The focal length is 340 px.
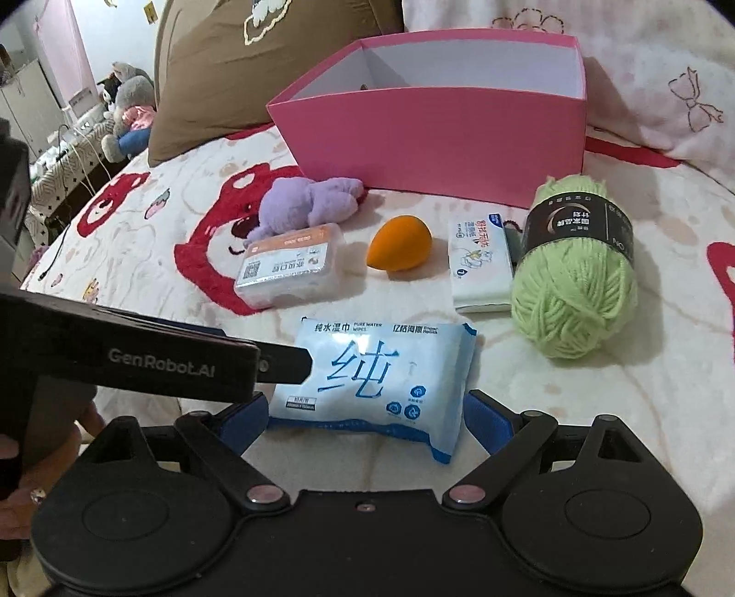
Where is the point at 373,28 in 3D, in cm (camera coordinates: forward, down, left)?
(35.9, -41.6, -1.2)

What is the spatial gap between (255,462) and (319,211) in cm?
21.3

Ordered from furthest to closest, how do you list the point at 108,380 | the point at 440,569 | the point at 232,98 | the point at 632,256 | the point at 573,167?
the point at 232,98, the point at 573,167, the point at 632,256, the point at 108,380, the point at 440,569

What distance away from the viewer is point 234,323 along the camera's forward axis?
0.28 meters

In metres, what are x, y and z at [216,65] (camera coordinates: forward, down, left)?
(0.479, -0.486, 0.286)

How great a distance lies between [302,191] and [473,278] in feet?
0.59

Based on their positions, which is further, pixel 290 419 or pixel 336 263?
pixel 336 263

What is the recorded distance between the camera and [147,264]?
383mm

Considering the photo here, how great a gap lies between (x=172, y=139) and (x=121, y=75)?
0.84m

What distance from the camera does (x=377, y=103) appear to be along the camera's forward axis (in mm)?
230

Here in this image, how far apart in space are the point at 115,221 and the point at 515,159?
2.188 ft

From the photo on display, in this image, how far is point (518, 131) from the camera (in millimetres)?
196

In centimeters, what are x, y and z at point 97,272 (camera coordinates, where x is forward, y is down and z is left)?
(43.3, -7.6, 44.1)

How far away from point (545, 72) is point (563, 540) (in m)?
0.43

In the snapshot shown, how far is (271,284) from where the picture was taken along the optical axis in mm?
260

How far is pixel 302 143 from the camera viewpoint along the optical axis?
306 millimetres

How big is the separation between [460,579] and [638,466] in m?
0.05

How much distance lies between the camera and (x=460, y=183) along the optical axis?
26.9 cm

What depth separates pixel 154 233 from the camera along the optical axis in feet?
1.42

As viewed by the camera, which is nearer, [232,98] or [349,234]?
[349,234]

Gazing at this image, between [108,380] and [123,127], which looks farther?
[123,127]

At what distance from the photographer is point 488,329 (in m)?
0.21

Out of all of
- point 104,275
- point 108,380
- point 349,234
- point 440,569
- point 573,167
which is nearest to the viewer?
point 440,569
